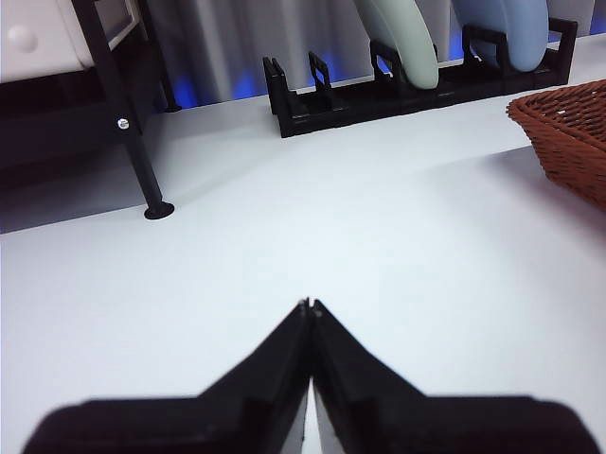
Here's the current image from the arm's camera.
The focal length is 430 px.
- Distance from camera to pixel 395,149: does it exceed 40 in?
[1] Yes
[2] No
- 2
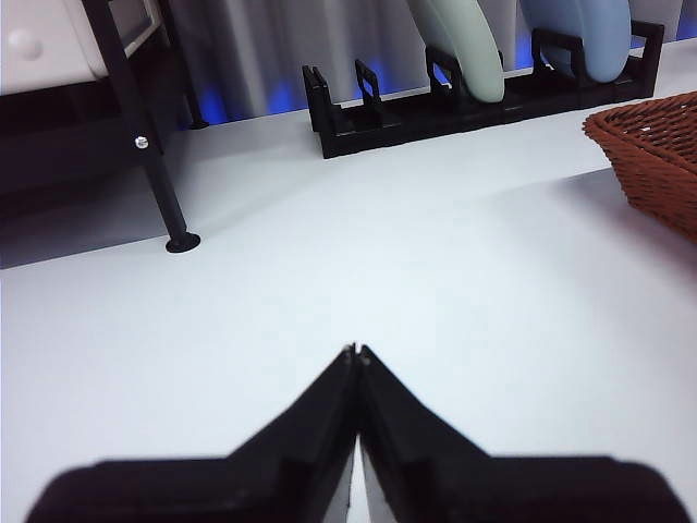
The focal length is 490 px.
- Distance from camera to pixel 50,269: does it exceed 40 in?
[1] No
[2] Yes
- 1
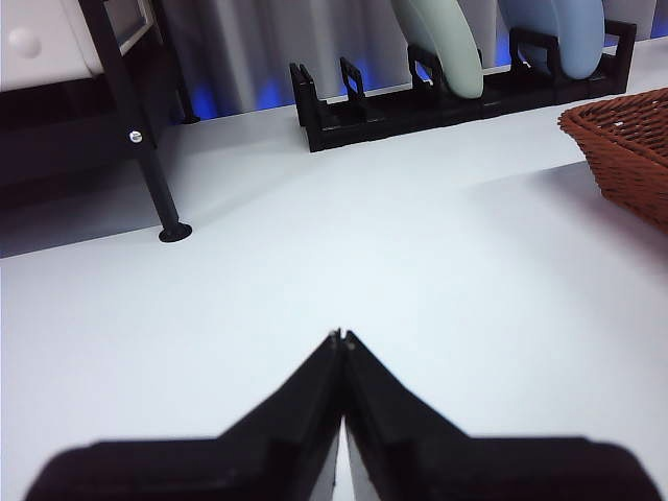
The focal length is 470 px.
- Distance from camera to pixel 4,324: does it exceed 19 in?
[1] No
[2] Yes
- 1
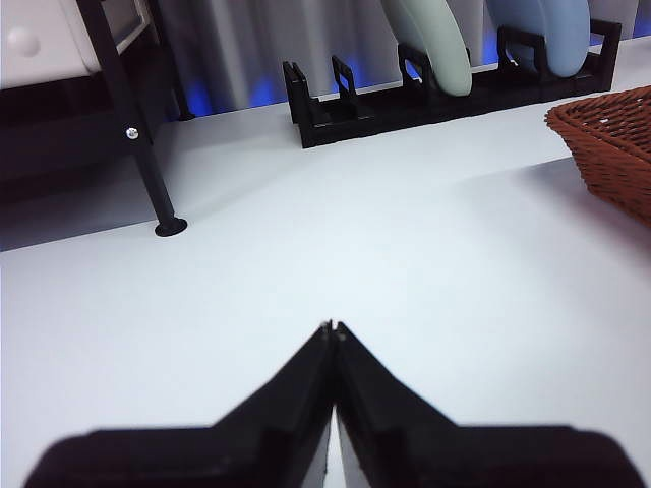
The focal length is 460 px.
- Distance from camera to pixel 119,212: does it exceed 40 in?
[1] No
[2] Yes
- 1
